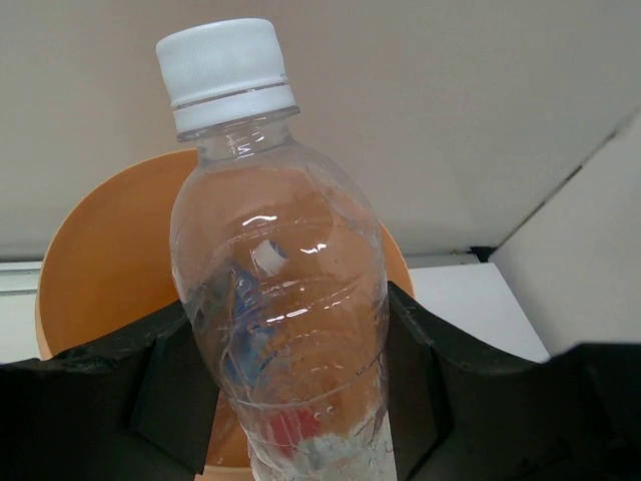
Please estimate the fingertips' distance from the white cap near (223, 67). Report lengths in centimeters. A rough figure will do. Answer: Roughly 8 centimeters.
